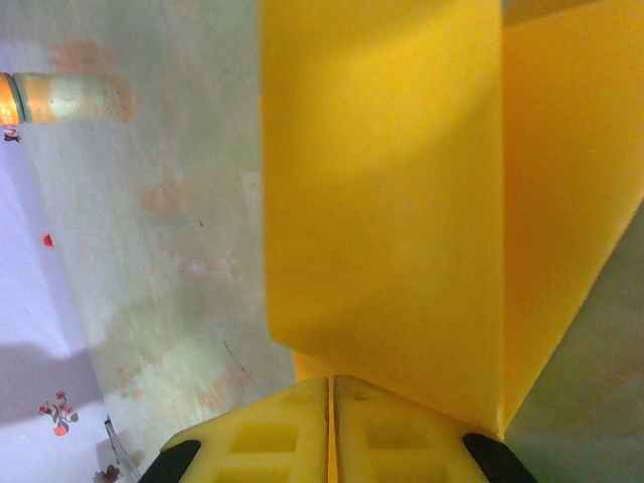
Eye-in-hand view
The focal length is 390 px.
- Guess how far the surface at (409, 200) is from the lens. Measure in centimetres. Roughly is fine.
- Somewhere near 7 cm.
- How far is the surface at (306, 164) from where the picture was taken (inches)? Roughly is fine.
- It's roughly 3 in from the lens.
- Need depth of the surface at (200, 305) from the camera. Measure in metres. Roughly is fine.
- Its depth is about 0.16 m.
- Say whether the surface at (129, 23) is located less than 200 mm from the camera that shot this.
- Yep.
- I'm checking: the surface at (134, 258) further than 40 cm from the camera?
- Nope.
